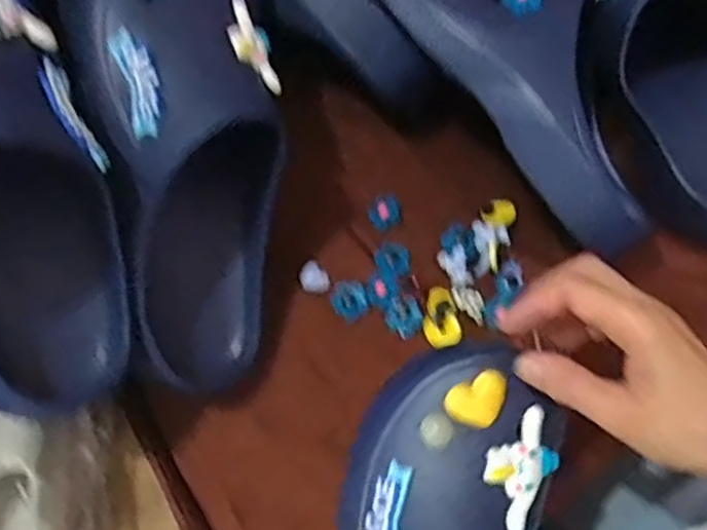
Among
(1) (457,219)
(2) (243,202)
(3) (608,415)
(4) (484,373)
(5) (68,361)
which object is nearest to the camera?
(3) (608,415)

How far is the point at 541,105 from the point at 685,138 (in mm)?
132

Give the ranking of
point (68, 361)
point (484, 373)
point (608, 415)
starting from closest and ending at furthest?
1. point (608, 415)
2. point (484, 373)
3. point (68, 361)

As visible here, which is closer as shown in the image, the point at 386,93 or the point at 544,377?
the point at 544,377

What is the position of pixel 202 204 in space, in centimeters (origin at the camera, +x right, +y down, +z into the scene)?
(-9.7, -3.9, 46.5)

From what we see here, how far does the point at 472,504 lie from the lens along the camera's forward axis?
0.366 m

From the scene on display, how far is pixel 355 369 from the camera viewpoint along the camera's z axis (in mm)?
492

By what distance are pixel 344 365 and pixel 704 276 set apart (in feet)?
0.864

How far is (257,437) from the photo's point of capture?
48.6 centimetres

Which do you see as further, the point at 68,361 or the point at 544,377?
the point at 68,361

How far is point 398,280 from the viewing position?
50.9 cm

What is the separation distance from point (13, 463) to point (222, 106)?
234 mm

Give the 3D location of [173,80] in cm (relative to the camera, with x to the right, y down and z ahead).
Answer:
(-10.7, -10.9, 42.5)

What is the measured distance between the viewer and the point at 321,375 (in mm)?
496

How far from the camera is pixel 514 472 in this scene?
1.216 feet

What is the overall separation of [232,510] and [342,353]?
12.5 cm

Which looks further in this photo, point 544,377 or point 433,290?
point 433,290

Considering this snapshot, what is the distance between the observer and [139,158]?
0.422 m

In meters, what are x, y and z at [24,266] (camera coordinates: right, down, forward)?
(-0.189, 0.001, 0.418)

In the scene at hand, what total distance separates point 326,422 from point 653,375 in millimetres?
229

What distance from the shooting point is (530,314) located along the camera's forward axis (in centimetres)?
35.8

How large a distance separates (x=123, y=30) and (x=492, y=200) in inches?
10.85

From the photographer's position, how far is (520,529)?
363mm
